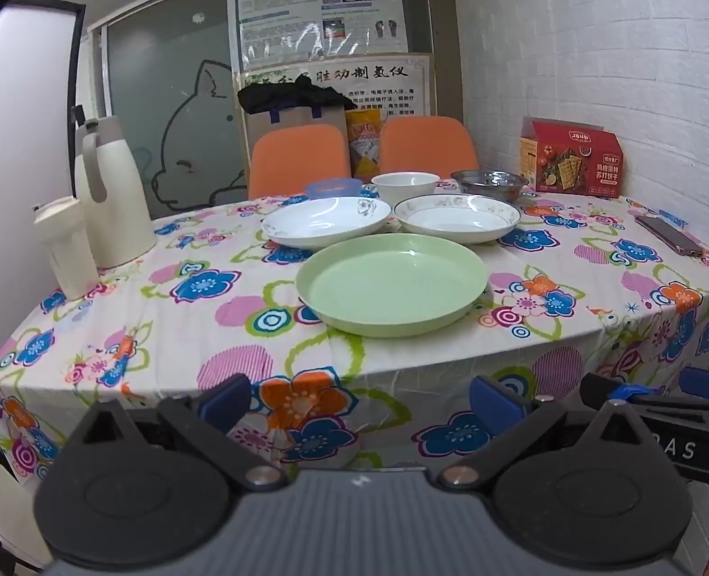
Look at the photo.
<question>the depth at the red cracker box seen at [572, 157] in centimetres?</question>
<answer>Around 56.1 cm.</answer>
<question>the depth at the cream thermos jug seen at [111, 194] in centimetres?</question>
<answer>Around 42.4 cm.</answer>
<question>the depth at the green plate seen at [392, 284] in centimetres?</question>
<answer>Around 32.7 cm.</answer>
<question>the depth at the surface at [236, 151] in centimetres?</question>
<answer>Around 152.1 cm.</answer>
<question>the depth at the surface at [197, 260] in centimetres?</question>
<answer>Around 44.0 cm.</answer>
<question>the depth at the surface at [568, 417] in centimetres?</question>
<answer>Around 8.1 cm.</answer>
<question>How far is the red cracker box seen at [572, 157] away from the cream thermos jug seen at [111, 194] in centimetres?</question>
<answer>Around 86.8 cm.</answer>
